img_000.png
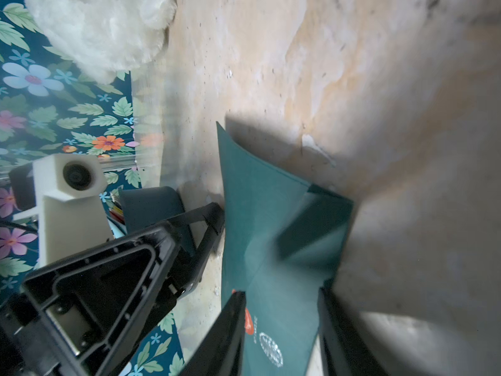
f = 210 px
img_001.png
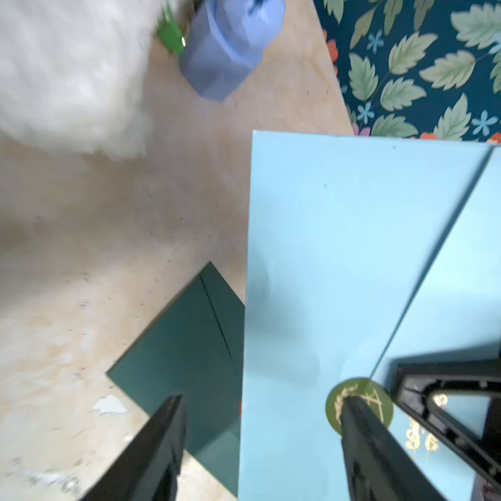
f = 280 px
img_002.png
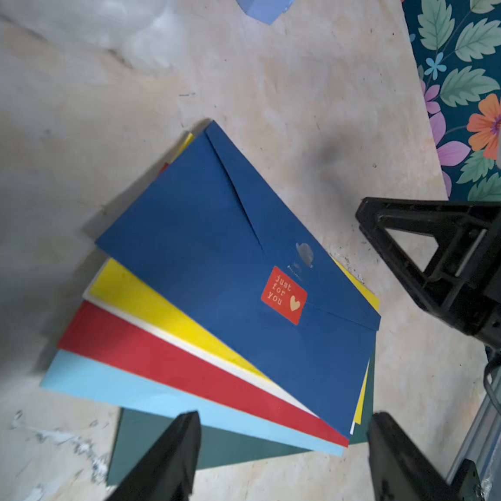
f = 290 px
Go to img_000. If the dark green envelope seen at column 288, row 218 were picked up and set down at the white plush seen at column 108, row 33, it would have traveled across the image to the left.
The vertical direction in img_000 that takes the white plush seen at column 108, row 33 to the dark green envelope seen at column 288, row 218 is down.
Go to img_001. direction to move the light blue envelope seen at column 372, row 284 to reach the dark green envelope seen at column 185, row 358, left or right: left
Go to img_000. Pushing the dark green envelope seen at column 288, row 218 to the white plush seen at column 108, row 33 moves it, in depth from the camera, farther
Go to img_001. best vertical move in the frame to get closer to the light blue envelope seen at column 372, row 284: up
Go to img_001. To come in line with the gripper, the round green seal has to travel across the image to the left.
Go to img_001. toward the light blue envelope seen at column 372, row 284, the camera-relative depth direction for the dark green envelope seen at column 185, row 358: closer
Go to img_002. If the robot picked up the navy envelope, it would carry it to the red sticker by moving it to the right in the frame.
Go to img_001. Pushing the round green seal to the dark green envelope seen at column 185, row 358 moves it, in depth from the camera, farther
